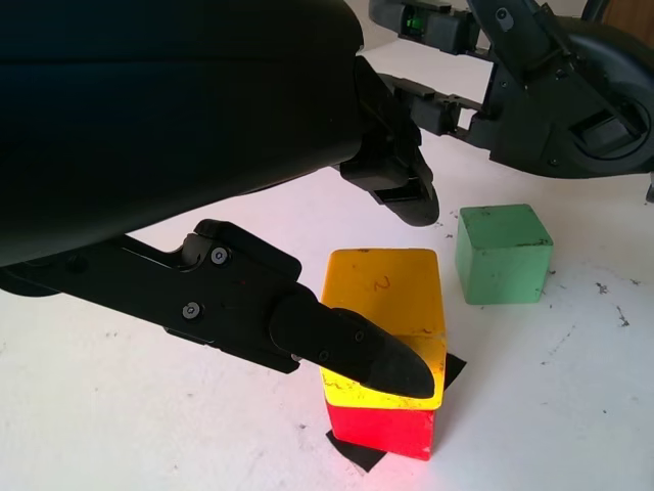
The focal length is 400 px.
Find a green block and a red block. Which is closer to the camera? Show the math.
Green block: at (505, 244), depth ≈ 24.4 cm
Red block: at (401, 432), depth ≈ 18.5 cm
Depths: 18.5 < 24.4
Answer: red block
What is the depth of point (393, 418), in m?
0.178
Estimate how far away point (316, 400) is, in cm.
23.3
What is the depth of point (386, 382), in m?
0.122
